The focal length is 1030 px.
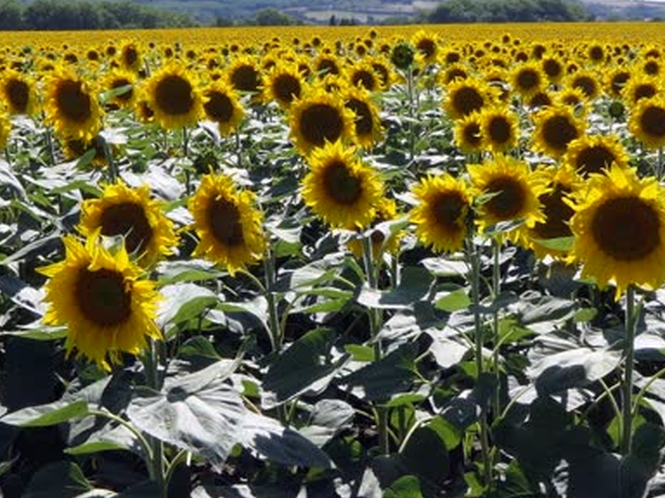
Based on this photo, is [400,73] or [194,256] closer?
[194,256]

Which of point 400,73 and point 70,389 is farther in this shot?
point 400,73

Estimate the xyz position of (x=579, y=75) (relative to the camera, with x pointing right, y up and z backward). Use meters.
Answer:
(2.38, 1.68, -9.96)

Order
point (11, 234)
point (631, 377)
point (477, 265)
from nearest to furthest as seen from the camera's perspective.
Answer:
point (631, 377) → point (477, 265) → point (11, 234)

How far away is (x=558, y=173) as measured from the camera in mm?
3889

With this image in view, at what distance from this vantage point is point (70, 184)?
4.03m

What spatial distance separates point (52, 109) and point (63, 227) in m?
1.66

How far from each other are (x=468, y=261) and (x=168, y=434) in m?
1.88

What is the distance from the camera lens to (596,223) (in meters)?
3.01

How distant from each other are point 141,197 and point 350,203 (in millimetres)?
1334

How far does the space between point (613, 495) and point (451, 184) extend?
5.37 feet

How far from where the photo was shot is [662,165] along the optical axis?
7.42m

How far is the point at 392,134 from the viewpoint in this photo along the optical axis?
8.93 meters

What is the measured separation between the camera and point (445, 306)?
10.8ft

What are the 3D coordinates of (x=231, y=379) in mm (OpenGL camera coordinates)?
(-300, -388, -3026)

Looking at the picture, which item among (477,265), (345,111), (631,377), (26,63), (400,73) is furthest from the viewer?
(26,63)

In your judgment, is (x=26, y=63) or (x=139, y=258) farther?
(x=26, y=63)

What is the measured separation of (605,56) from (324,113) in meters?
9.13

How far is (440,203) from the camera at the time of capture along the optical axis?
407cm

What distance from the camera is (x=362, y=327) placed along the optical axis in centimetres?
555

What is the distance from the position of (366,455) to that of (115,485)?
90cm

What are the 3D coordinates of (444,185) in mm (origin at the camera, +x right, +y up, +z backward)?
(436, 246, -4015)

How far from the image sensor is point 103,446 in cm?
294
